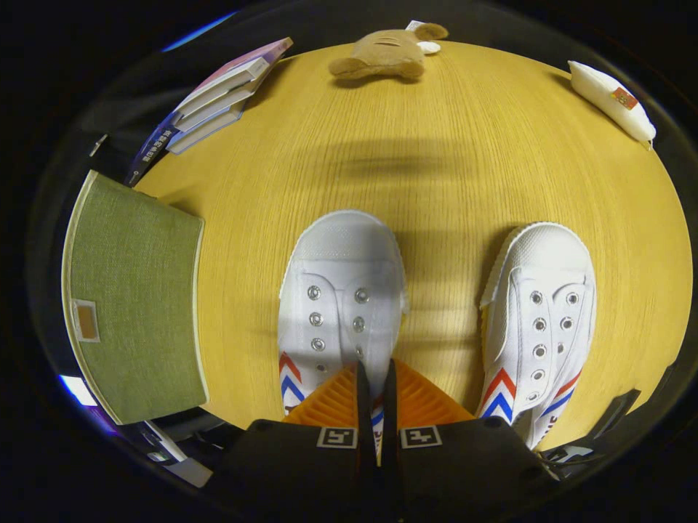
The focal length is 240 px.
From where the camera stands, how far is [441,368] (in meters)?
0.157

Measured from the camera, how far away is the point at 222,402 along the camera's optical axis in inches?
8.52

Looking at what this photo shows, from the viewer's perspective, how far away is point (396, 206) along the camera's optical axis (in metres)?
0.192

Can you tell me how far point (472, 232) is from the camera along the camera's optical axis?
6.66 inches

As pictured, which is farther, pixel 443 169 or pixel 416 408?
pixel 443 169

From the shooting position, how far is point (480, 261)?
0.163 metres

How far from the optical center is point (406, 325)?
0.564 feet

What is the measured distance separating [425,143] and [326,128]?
114mm

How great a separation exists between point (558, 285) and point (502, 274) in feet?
0.134

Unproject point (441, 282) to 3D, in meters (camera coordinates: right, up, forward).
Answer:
(0.070, -0.018, 0.170)

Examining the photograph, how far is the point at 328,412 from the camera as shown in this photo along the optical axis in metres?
0.084

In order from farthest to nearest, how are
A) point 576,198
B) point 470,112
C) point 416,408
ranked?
point 470,112, point 576,198, point 416,408

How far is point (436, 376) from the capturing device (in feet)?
0.515

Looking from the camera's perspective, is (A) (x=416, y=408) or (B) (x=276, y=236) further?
(B) (x=276, y=236)

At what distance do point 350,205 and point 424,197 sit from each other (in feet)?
0.208

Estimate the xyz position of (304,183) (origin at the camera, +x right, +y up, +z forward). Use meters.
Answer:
(-0.046, 0.088, 0.222)

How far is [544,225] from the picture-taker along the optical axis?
0.114 metres

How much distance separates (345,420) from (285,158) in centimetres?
27.0

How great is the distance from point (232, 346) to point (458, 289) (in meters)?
0.229

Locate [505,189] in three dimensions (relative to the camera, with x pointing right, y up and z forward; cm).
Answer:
(13.3, 7.4, 16.6)

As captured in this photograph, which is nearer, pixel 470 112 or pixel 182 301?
pixel 470 112

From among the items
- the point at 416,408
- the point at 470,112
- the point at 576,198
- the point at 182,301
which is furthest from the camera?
the point at 182,301

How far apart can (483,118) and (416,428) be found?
30.4 cm
